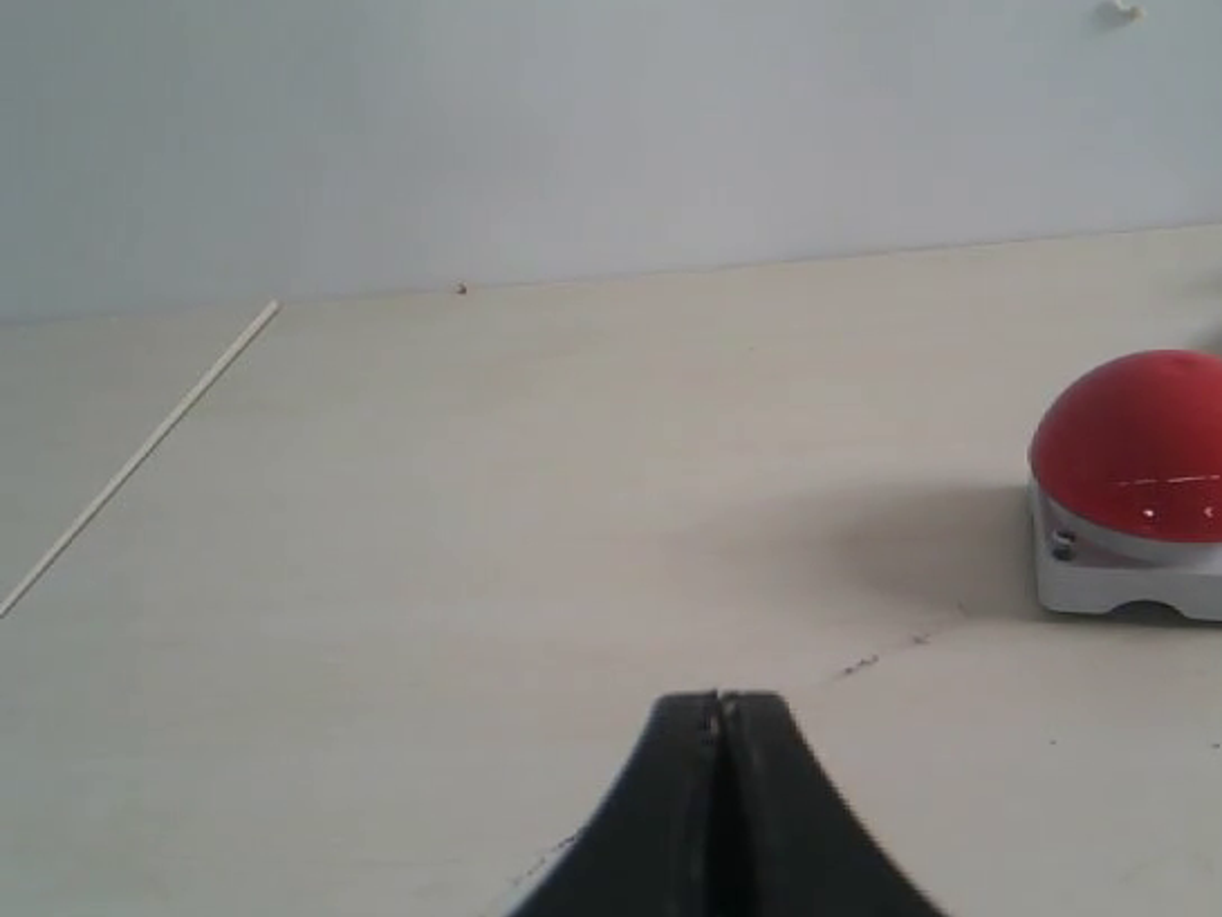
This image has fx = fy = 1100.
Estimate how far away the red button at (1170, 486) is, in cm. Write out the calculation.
Actual size ≈ 8.6 cm
Endpoints: (1164, 606), (1177, 351)
Size in pixels = √((1177 − 1164)² + (606 − 351)²) = 255 px
Depth = focal length × actual size / size in pixels = 1100 × 8.6 / 255 = 37.1 cm
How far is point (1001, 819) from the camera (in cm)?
32.4
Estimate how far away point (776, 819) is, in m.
0.088
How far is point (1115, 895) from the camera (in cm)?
29.9
